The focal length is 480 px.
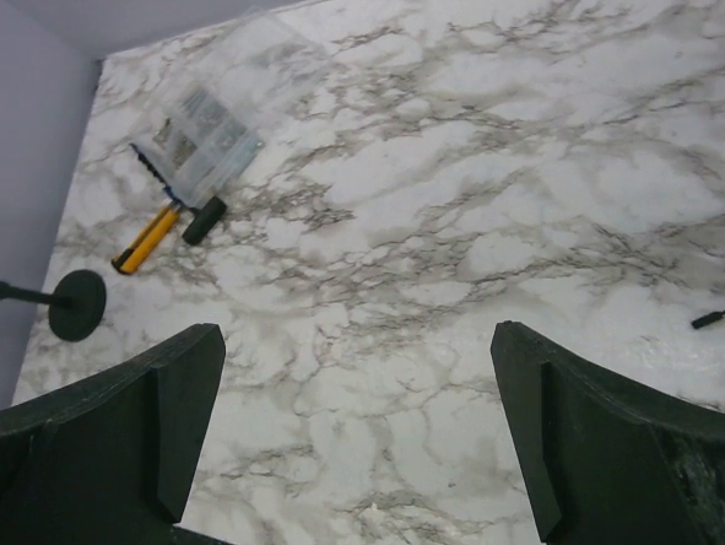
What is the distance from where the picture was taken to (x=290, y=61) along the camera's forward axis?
2.210 feet

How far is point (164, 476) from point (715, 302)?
0.447 metres

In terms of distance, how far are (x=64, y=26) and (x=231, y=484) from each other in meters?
0.798

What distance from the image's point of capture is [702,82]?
44.0 centimetres

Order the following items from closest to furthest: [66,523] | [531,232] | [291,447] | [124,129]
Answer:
1. [66,523]
2. [531,232]
3. [291,447]
4. [124,129]

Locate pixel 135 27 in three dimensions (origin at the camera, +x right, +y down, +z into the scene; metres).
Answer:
(-0.379, -0.409, 0.805)

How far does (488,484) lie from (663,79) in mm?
423

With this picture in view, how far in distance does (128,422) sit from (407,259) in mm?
443

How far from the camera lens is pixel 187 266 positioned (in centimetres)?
66.0

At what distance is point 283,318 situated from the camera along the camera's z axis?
0.574m

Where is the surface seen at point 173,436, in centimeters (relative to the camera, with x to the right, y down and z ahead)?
(-4.4, 3.8, 11.3)

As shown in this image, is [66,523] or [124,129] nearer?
[66,523]

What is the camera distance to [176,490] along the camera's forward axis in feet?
0.375

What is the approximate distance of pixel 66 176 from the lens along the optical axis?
2.829 ft

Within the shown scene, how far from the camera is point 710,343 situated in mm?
390

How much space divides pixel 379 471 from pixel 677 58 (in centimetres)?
50.2

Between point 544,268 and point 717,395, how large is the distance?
0.174 meters

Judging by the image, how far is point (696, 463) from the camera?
55mm

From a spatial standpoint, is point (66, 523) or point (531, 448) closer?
point (66, 523)

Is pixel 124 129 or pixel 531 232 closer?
pixel 531 232

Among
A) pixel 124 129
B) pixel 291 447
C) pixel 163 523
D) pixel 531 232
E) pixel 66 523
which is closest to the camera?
pixel 66 523

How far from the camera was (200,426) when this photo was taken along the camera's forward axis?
0.428 ft

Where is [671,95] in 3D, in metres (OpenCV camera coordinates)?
(0.298, -0.171, 0.449)
